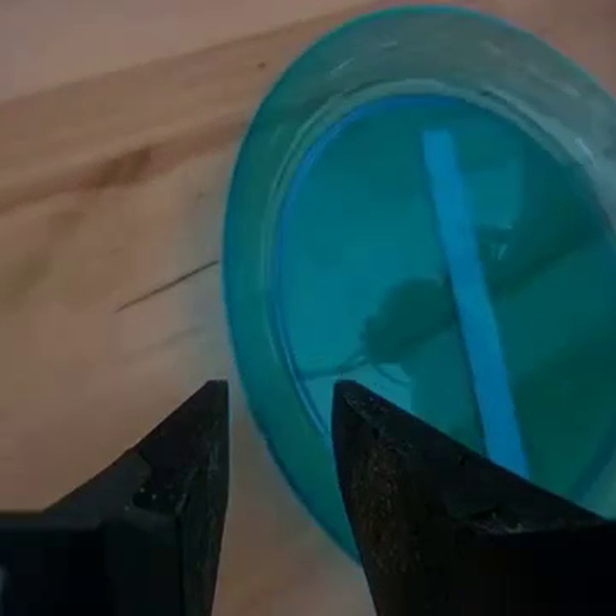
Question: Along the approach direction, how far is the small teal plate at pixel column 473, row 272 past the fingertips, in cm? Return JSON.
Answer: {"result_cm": 5.6}

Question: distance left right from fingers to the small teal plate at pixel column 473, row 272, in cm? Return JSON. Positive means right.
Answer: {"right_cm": 5.7}

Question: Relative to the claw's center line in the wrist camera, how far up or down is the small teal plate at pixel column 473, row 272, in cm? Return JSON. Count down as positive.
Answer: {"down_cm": -1.3}

